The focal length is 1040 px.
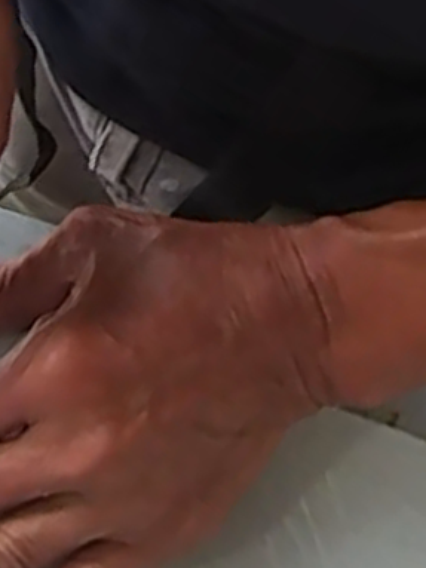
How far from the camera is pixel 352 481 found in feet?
1.17

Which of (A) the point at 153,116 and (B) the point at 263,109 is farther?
(A) the point at 153,116

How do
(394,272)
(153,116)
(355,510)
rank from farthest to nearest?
(153,116), (355,510), (394,272)

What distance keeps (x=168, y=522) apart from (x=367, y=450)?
8.3 centimetres

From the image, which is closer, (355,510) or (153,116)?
(355,510)

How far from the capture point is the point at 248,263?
1.046 feet

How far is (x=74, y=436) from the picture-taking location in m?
0.30

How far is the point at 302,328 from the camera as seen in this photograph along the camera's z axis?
0.32 m

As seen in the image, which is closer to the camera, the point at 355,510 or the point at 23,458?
the point at 23,458

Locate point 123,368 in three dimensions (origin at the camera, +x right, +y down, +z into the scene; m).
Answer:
(-0.025, 0.024, 0.297)

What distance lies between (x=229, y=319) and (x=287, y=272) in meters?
0.02

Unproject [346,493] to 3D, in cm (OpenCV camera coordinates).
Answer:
(4.3, 6.7, 35.6)

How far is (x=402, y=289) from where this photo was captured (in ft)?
1.01

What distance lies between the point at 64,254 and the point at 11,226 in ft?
0.17

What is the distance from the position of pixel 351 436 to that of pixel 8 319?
121mm

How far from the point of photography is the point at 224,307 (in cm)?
31.1

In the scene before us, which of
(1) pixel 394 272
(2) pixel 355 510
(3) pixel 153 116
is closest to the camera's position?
(1) pixel 394 272

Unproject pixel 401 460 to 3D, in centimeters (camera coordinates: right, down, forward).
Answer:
(6.2, 5.8, 36.5)

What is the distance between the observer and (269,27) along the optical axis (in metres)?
0.31

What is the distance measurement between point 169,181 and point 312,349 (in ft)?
0.48

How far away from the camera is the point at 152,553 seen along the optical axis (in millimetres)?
316

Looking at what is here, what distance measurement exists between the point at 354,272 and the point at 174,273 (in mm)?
53

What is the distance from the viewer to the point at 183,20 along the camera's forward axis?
34.3 centimetres
